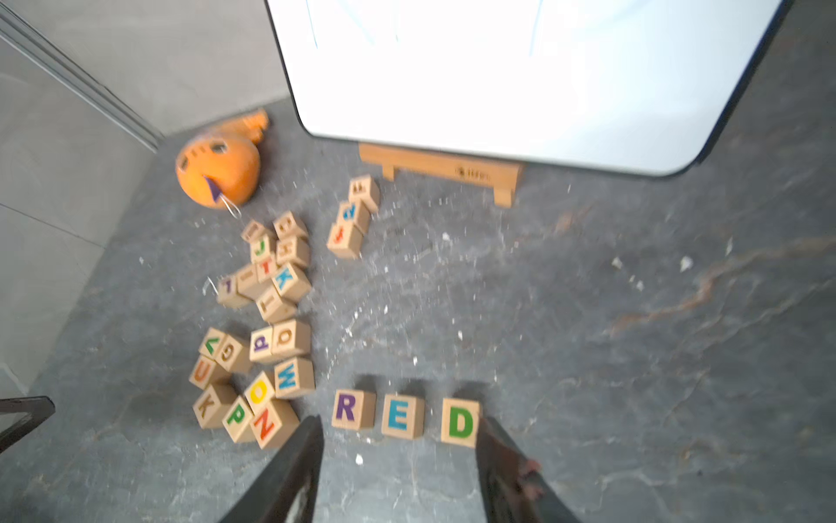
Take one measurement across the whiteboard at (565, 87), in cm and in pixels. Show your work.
True size ≈ 41.2 cm
Edge pixels: (289, 87), (735, 87)
Size in the image = 735 - 289 = 446 px
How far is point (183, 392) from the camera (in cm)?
37.9
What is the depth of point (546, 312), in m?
0.27
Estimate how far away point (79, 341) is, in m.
0.50
